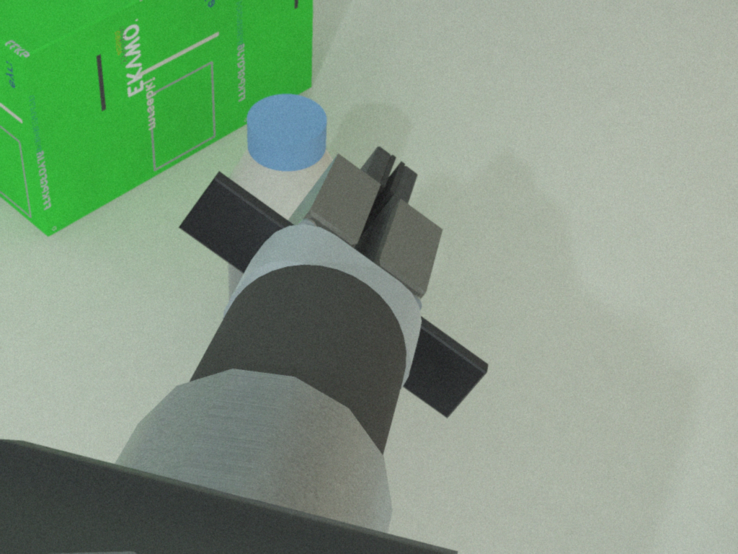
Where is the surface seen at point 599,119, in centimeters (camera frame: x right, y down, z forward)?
(11.4, -7.8, 78.6)

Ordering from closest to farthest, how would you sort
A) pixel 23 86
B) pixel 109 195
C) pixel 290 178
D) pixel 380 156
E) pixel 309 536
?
pixel 309 536, pixel 380 156, pixel 290 178, pixel 23 86, pixel 109 195

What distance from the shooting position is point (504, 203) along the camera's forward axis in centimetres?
74.0

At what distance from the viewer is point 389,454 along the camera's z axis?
63.1 cm

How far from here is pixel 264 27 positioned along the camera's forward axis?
0.74 meters

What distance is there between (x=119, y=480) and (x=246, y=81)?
0.51m

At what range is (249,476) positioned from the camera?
277mm

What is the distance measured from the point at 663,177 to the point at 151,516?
54.6 cm

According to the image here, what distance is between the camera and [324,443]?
298mm

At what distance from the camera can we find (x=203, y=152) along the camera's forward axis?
0.76 m

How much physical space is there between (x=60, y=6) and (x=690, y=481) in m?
0.32

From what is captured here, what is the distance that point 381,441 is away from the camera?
0.34m

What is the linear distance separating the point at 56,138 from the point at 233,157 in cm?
10.2

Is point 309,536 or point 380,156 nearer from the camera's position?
point 309,536

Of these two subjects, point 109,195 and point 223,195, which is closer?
point 223,195

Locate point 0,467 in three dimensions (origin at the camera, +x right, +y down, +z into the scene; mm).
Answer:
(-59, 30, 254)

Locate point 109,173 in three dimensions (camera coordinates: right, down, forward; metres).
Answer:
(-0.117, -0.047, 0.717)

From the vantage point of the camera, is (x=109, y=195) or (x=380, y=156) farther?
(x=109, y=195)

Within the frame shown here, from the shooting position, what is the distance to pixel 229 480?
0.28m

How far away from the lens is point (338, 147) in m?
0.76

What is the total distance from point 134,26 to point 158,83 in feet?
0.12

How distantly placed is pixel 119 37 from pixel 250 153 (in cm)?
11.1

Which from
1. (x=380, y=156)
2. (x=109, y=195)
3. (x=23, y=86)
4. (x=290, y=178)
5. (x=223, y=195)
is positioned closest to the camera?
(x=223, y=195)
